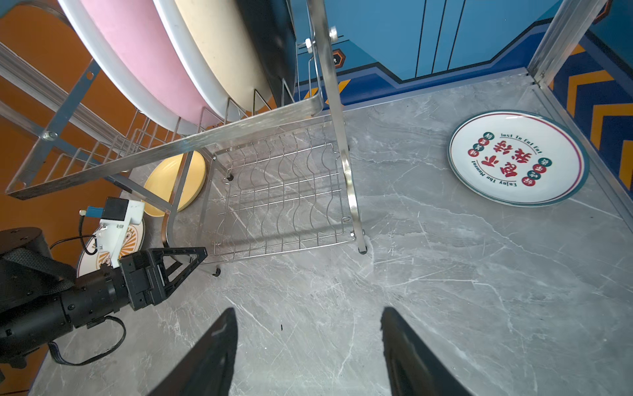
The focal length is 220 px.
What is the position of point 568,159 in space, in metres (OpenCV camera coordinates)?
(0.443, -0.051, 0.379)

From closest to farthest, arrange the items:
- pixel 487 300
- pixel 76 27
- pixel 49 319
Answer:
1. pixel 76 27
2. pixel 49 319
3. pixel 487 300

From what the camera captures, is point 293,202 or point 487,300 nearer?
point 487,300

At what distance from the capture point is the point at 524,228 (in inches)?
14.23

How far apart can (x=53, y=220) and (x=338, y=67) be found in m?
0.825

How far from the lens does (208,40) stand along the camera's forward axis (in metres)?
0.154

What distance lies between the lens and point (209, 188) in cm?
58.8

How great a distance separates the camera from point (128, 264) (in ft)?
0.934

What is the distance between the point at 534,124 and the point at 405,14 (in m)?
0.319

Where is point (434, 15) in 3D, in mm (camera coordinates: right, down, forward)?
(256, -335, 451)

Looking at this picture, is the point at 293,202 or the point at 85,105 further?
the point at 85,105

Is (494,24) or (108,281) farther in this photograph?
(494,24)

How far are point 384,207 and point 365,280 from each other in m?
0.137

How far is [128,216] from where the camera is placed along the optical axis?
31.9 cm

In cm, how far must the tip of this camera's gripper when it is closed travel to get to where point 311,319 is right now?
33.0

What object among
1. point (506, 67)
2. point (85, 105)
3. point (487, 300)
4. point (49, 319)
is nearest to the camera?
point (49, 319)

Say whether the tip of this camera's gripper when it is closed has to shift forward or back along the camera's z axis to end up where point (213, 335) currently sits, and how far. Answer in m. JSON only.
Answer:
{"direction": "back", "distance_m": 0.018}

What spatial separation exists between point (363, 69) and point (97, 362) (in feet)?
2.756

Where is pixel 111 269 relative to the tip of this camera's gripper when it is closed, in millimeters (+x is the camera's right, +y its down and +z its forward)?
(-256, 45, 195)

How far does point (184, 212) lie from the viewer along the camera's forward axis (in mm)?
582

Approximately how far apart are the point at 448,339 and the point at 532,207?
0.826 ft

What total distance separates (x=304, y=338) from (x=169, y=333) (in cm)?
28.1

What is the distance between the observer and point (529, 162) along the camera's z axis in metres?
0.400

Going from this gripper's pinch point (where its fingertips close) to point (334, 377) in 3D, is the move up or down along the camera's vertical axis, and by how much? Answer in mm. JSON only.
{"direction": "down", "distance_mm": 215}

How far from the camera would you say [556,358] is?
287 millimetres

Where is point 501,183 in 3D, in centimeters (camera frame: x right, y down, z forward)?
(34.5, -1.3, 39.6)

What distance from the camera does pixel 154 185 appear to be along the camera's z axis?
0.639 meters
